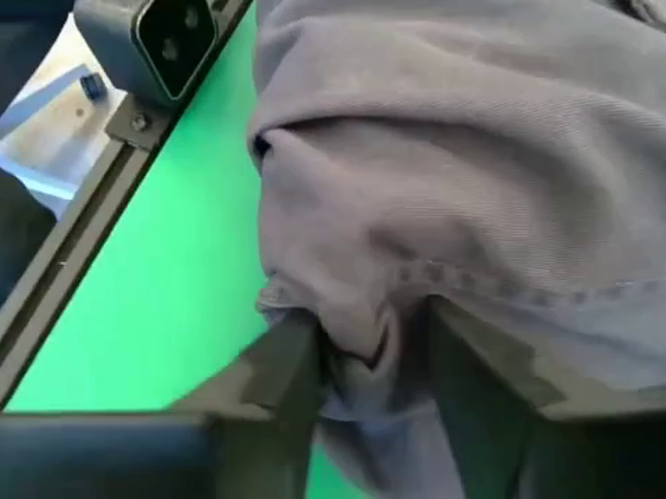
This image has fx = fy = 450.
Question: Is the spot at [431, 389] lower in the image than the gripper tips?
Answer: Yes.

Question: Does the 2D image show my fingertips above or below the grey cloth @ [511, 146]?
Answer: Below.

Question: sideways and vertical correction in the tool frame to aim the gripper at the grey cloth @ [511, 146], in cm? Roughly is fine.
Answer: Right 3 centimetres; up 4 centimetres.

